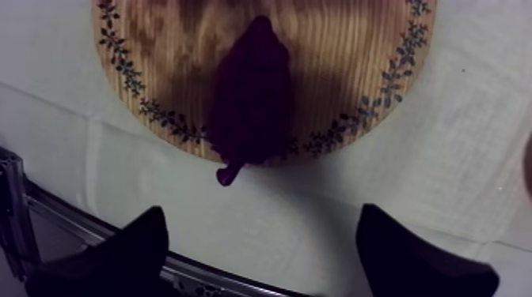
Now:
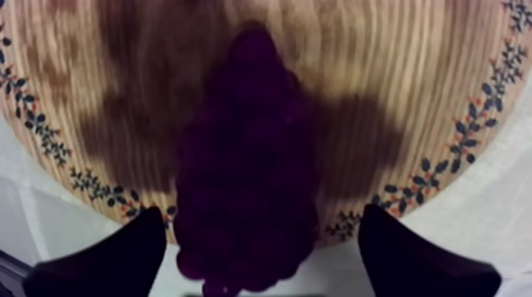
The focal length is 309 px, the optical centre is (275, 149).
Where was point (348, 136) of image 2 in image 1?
[314, 81]
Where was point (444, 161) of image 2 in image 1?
[378, 98]
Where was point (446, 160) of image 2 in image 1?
[380, 98]
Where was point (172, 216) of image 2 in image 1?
[204, 133]
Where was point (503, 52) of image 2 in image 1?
[409, 28]
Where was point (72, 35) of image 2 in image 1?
[161, 17]
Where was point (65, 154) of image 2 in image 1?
[140, 88]
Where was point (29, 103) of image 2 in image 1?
[123, 54]
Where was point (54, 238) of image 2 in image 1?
[106, 168]
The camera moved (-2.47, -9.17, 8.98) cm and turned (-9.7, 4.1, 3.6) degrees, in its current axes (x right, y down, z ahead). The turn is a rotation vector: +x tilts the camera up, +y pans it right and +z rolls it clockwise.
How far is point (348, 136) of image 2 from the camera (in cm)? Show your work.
In image 1: (314, 81)
Lens distortion: small
Corrected for the turn = (314, 81) rotated by (9.7, -4.1, -3.6) degrees = (287, 22)
Parallax in y = 22 − 136 = -114 px
Pixels from centre = 22 − 149 = -127 px
Depth = (focal length × move down − pixels from centre × move ahead) ÷ parallax = (309 × (-9.17) − (-127) × 8.98) ÷ (-114) = (-2833.53 − (-1140.46)) ÷ (-114) = -1693.07 ÷ (-114) = 14.9 cm
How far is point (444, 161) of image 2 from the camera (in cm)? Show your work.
In image 1: (378, 98)
Lens distortion: too large to triangulate
Depth by eye ≈ 14.2 cm
